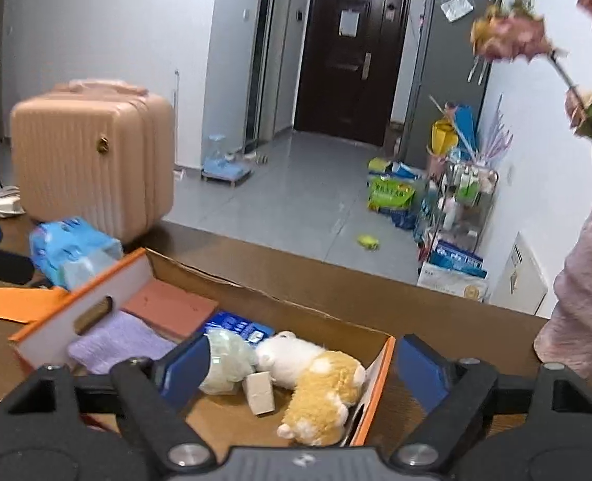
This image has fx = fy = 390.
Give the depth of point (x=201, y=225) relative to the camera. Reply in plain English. It's 7.7 ft away.
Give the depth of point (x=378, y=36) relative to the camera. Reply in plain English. It's 13.3 ft away.
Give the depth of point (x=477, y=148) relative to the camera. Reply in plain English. It's 8.0 ft away.
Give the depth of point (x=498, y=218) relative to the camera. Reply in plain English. It's 5.5 ft away.
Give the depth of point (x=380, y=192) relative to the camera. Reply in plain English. It's 9.1 ft away.
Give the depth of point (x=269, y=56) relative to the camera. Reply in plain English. It's 12.0 ft away.
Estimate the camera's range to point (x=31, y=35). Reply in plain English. Approximately 9.1 ft.
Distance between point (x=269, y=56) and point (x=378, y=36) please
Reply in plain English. Around 4.6 ft.
